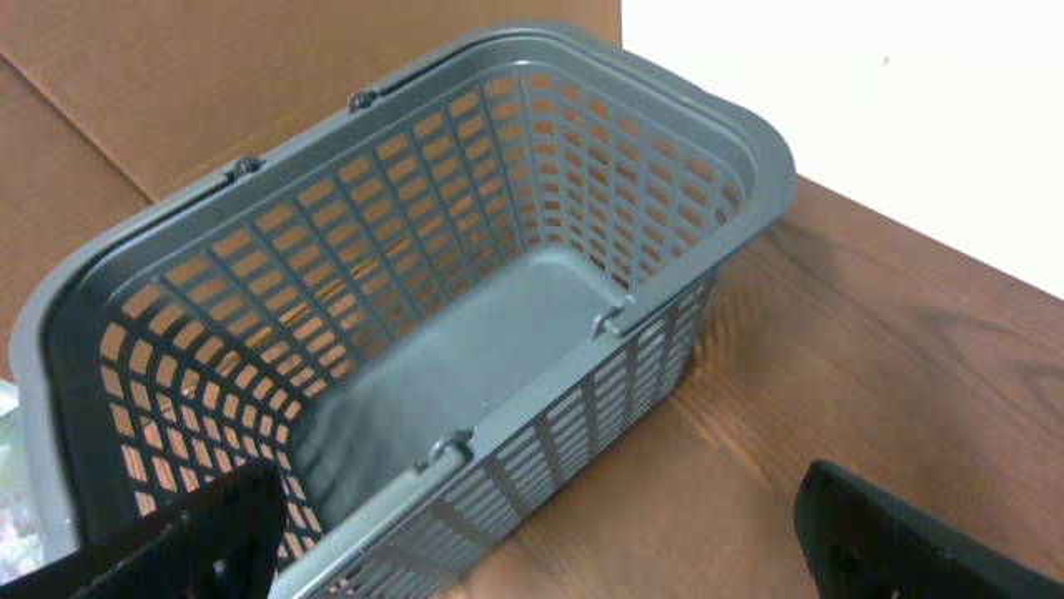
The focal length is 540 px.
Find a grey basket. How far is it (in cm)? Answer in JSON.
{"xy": [393, 315], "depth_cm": 54.9}
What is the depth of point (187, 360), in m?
0.405
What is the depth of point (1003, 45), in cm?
44.0
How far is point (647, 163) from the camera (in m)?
0.418
